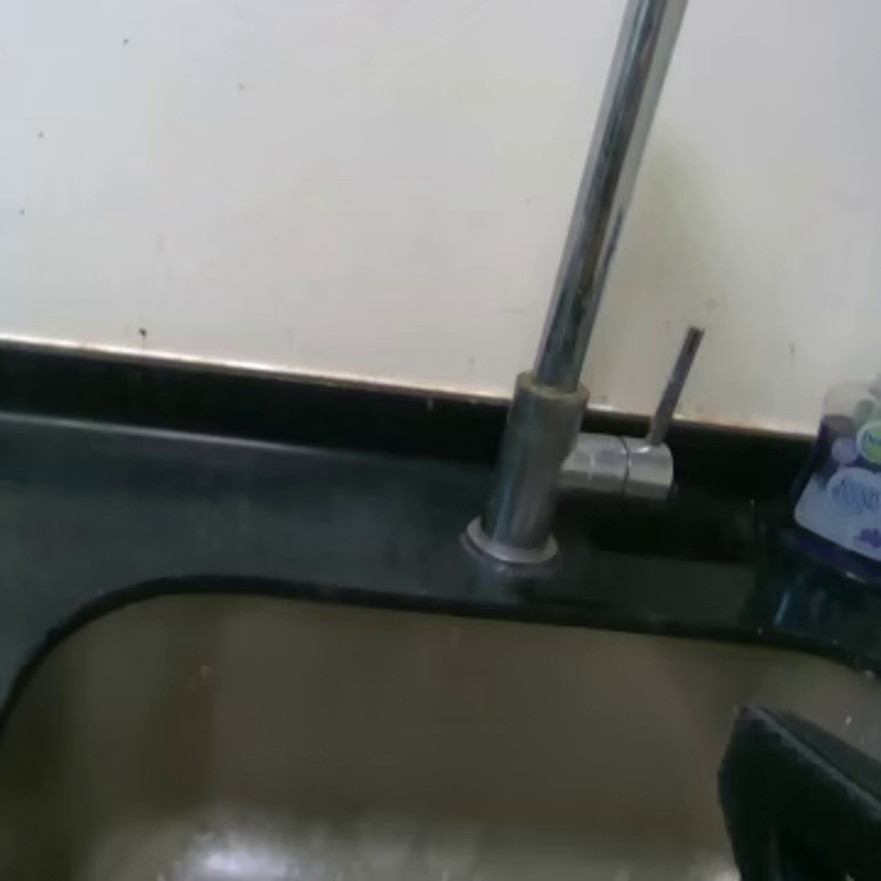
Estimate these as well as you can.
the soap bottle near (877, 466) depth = 43.4cm
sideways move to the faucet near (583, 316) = 10.3cm to the right
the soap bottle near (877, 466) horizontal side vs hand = right
